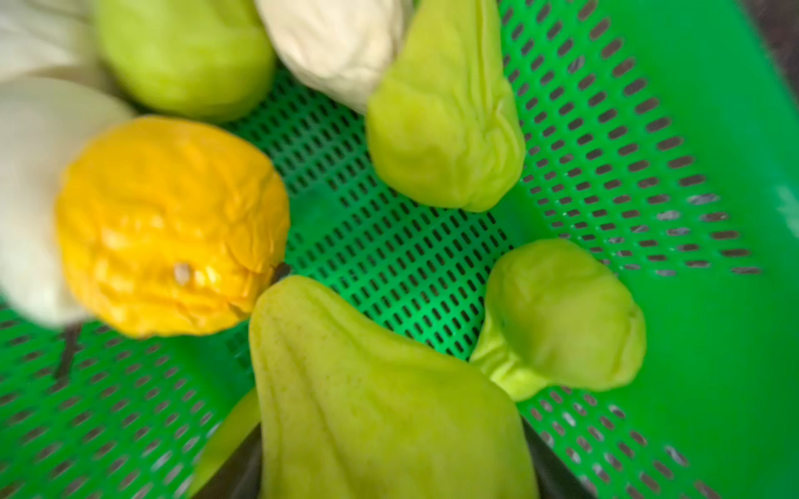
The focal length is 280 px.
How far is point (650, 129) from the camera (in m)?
0.099
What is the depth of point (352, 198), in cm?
16.8
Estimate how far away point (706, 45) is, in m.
0.081
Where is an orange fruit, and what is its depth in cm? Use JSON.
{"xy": [173, 200], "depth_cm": 8.1}
